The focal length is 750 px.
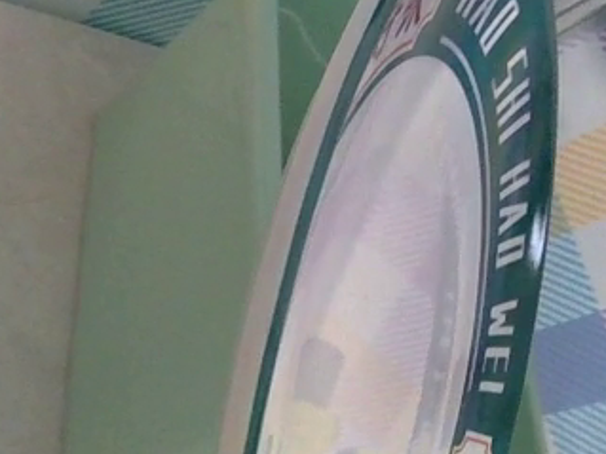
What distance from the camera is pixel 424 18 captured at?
5.49 inches

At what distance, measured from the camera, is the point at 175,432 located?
342 mm

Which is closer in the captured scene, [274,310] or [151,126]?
[274,310]

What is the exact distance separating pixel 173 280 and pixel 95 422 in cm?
9.5

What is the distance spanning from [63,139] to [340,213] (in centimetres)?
41.3

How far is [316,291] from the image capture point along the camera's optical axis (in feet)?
0.482

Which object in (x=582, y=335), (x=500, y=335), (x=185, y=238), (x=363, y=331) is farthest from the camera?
(x=582, y=335)

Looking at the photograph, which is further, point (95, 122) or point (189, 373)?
point (95, 122)

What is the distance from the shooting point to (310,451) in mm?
156

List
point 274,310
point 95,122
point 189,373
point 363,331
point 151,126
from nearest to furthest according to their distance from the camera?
1. point 274,310
2. point 363,331
3. point 189,373
4. point 151,126
5. point 95,122

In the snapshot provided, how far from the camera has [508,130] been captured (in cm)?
19.0

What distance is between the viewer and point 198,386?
0.341m

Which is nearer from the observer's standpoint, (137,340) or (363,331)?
(363,331)

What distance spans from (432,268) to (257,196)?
0.554 feet

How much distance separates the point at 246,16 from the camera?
0.395 metres

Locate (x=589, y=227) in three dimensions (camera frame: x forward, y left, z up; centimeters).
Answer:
(80.3, -28.9, -0.2)

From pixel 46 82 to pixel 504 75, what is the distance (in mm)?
420

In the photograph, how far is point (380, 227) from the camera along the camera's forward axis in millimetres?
164

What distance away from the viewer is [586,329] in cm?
79.4

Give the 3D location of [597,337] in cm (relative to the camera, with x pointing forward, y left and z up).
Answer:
(78.8, -29.6, -11.3)

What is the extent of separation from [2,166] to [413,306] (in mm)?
359

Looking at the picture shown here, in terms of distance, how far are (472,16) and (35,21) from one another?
0.460 metres

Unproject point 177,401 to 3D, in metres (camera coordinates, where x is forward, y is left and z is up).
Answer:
(0.348, 0.060, -0.084)
